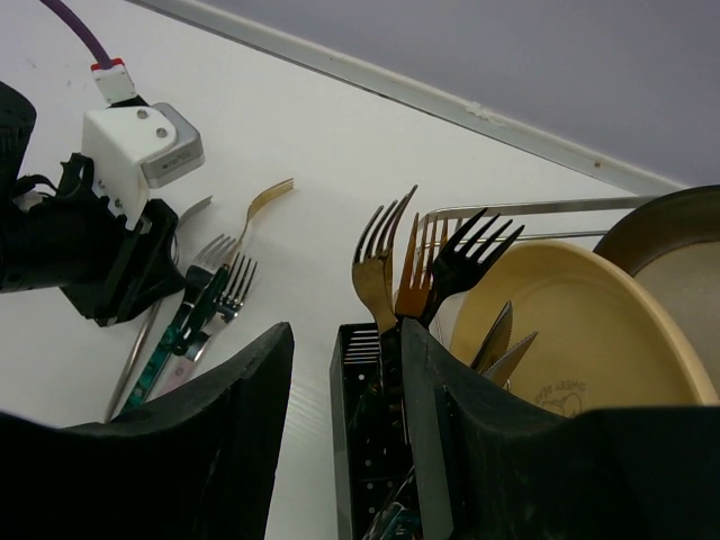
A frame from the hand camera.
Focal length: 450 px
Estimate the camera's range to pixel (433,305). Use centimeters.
About 22.5 centimeters.
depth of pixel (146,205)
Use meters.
About 0.292 meters.
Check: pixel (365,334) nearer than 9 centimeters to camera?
No.
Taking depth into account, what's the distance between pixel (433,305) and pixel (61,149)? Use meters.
About 0.438 meters.
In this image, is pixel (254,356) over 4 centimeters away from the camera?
Yes.
